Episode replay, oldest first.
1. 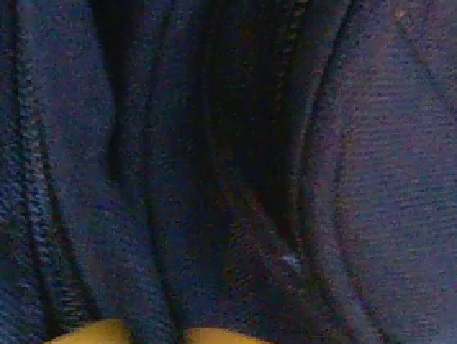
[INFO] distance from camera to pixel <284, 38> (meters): 0.12
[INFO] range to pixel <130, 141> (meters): 0.11
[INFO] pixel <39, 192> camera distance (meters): 0.10
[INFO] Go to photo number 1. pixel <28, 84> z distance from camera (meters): 0.10
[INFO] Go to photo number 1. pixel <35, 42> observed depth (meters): 0.09
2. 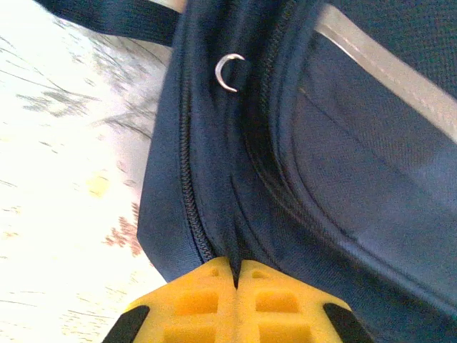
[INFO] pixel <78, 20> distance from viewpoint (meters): 0.16
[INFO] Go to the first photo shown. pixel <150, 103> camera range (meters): 0.11
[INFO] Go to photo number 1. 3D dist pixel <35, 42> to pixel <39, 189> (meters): 0.02
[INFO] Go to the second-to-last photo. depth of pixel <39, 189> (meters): 0.10
